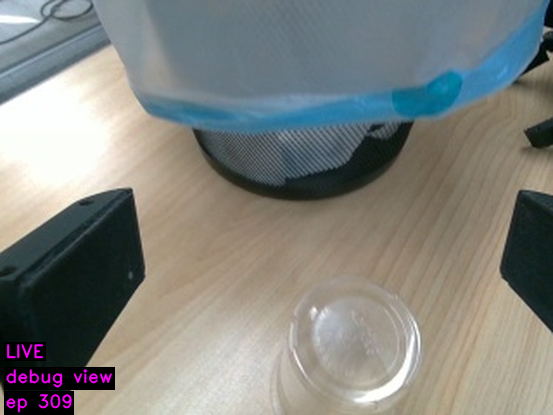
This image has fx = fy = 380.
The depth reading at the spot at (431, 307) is 0.236 meters.
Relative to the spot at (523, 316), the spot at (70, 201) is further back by 0.069 meters.
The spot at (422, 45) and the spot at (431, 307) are 0.162 meters apart.
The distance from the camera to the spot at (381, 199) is 0.288 meters.
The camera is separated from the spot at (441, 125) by 0.334 meters.
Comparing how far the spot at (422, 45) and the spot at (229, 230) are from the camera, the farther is the spot at (229, 230).
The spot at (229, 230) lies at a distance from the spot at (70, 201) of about 0.128 meters.
